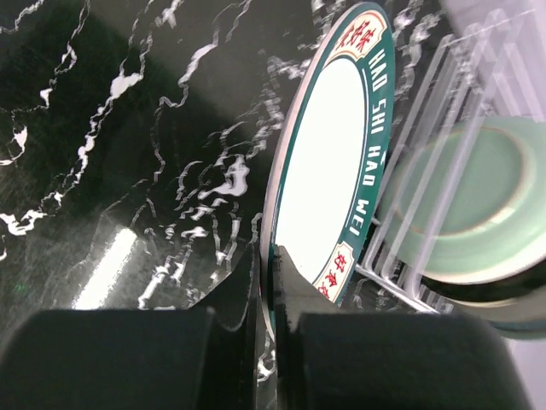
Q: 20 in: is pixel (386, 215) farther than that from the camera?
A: nope
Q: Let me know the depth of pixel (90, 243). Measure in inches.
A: about 10.1 in
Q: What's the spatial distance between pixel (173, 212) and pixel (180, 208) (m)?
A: about 0.007 m
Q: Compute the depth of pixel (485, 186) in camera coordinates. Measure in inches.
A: about 12.7 in
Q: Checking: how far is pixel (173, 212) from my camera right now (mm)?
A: about 292 mm
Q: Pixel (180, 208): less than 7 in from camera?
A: nope
